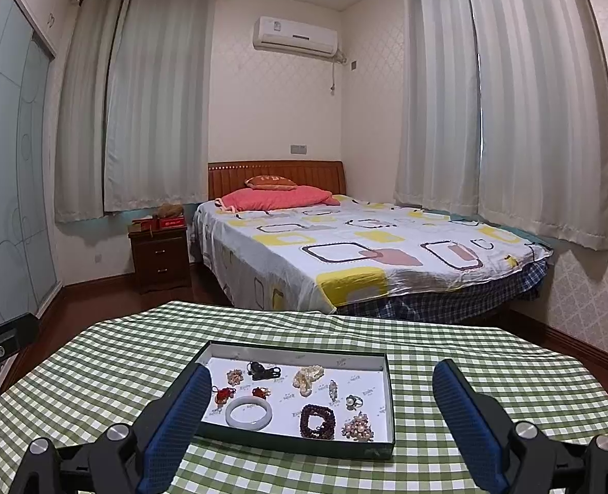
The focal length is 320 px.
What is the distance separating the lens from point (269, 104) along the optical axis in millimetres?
2785

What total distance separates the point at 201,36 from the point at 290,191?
1.657 metres

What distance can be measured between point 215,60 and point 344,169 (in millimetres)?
1711

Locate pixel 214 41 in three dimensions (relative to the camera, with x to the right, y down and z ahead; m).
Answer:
(-0.838, -1.921, 2.373)

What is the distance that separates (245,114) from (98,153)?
1.353 meters

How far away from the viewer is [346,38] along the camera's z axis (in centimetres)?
284.4

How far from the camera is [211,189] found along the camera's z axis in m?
2.630

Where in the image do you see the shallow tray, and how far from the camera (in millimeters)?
(299, 447), 331 millimeters

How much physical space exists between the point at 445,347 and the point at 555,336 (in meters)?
1.398

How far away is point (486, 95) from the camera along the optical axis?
1.572 m

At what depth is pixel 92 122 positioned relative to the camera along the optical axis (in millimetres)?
1984

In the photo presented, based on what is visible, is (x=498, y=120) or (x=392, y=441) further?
(x=498, y=120)

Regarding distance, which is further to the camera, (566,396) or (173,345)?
(173,345)

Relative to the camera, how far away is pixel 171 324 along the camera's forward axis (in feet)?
2.271

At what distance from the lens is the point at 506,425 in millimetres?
66

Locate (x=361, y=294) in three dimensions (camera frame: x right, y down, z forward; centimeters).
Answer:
(15.8, 12.9, 84.4)

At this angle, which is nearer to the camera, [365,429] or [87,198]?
[365,429]

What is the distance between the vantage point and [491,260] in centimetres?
119.3
